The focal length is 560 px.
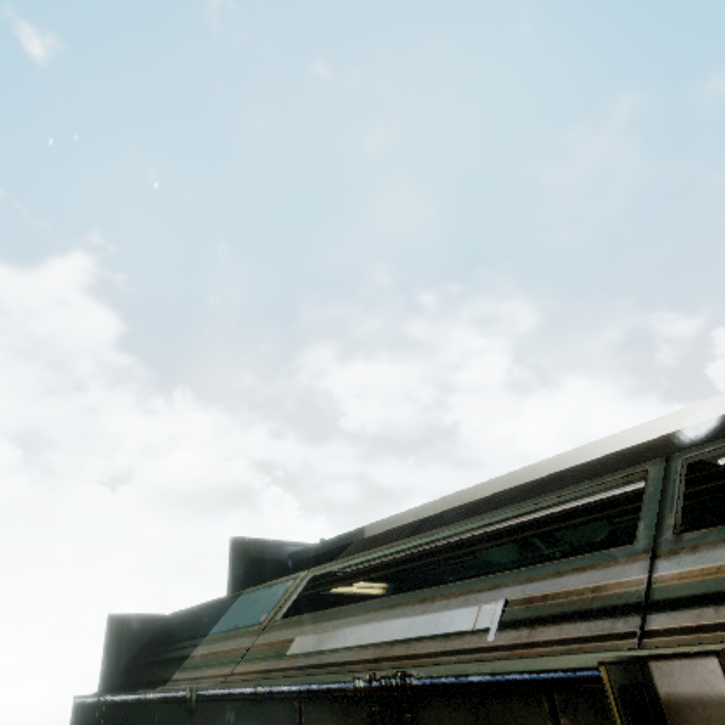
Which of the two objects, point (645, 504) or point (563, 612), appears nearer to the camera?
point (563, 612)

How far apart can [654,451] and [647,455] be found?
0.06 meters

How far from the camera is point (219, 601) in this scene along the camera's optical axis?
6.94m

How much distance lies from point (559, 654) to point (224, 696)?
268cm

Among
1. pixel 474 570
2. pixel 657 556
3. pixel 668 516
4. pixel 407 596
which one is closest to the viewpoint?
pixel 657 556

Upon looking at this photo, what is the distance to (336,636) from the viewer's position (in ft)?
13.6

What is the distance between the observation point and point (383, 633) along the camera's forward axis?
3.76 metres

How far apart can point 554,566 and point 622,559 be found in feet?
1.29

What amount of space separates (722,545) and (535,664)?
3.04ft

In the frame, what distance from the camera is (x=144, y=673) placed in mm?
6511

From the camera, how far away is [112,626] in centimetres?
749

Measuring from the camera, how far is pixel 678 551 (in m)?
2.72

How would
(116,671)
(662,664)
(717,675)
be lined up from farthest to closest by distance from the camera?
(116,671) → (662,664) → (717,675)

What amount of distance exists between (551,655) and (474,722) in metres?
0.43

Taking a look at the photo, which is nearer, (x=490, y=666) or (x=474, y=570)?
(x=490, y=666)

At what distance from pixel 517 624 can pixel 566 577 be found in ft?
1.12

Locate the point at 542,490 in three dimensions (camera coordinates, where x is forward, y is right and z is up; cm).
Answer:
(563, 163, -117)

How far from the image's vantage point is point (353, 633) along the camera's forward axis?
13.2 feet

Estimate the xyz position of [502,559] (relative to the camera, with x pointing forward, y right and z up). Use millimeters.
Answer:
(8729, 1930, -2822)

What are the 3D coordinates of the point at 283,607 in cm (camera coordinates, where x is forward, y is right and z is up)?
(533, -78, -223)

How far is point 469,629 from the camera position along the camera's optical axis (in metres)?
3.22

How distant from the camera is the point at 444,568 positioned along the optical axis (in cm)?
943

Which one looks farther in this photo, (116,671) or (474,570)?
(474,570)
